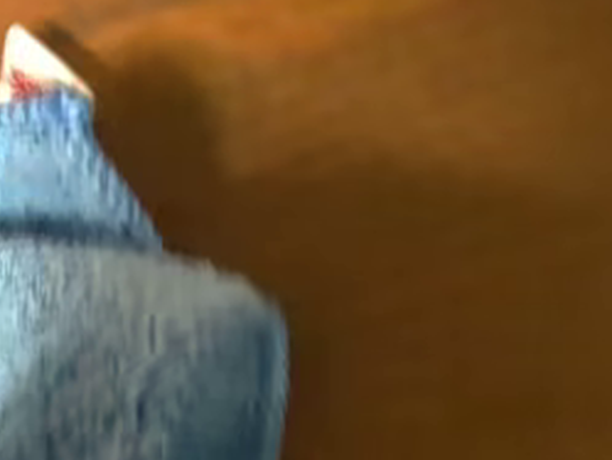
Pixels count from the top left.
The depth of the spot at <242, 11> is 5.5 inches.
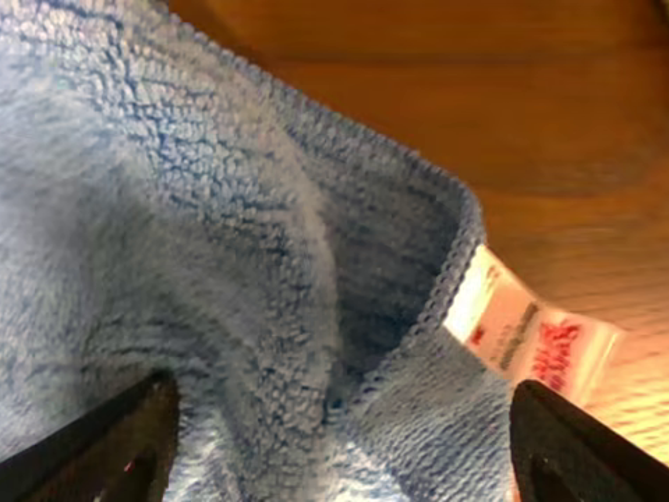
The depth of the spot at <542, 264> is 4.9 inches.
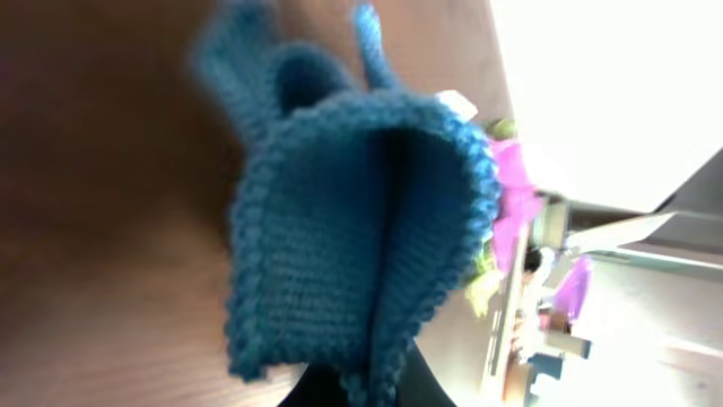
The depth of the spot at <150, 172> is 4.2 inches.
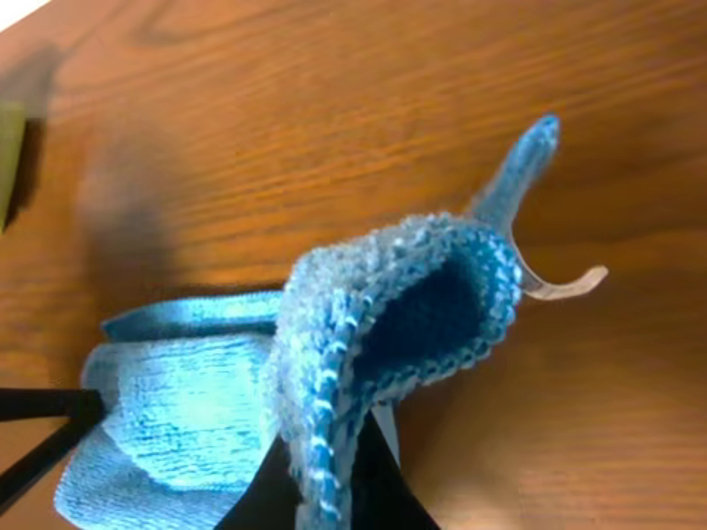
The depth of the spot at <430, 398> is 7.8 inches.
